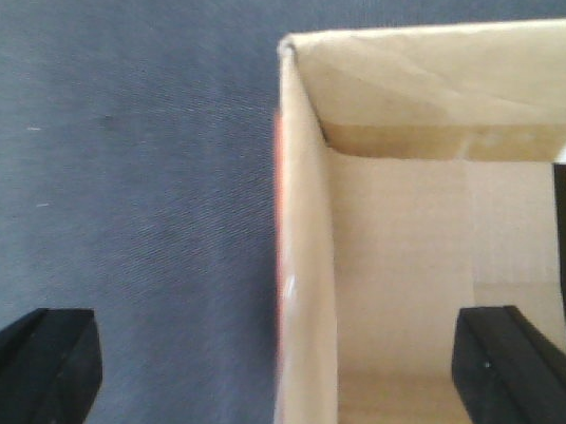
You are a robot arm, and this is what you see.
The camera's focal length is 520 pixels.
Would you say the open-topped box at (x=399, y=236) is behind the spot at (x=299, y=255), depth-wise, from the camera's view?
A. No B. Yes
B.

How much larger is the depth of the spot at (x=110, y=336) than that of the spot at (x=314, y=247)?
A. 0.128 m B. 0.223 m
A.

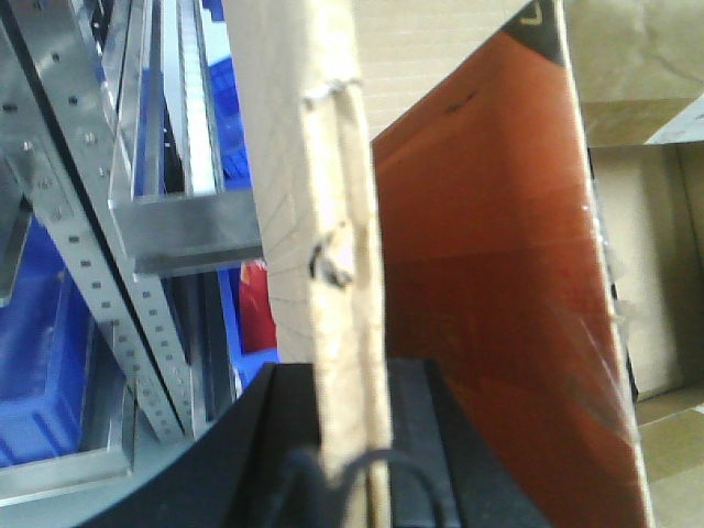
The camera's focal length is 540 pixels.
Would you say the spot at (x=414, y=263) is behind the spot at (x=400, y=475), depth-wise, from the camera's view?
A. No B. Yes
B.

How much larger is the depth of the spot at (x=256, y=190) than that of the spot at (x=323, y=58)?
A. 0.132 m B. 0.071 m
A.

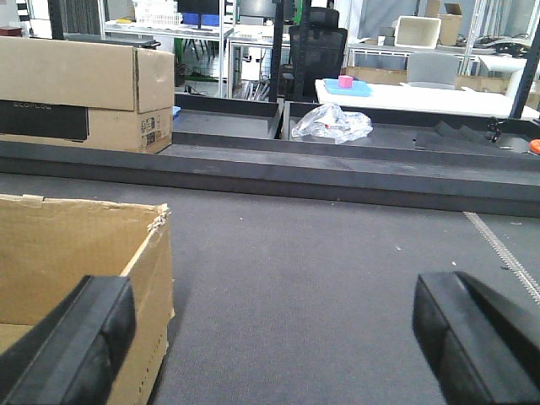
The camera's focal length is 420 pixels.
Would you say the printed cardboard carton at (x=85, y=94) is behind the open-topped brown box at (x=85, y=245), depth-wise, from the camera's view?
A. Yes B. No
A.

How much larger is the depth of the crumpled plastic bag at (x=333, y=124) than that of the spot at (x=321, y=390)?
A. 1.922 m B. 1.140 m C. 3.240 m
B.

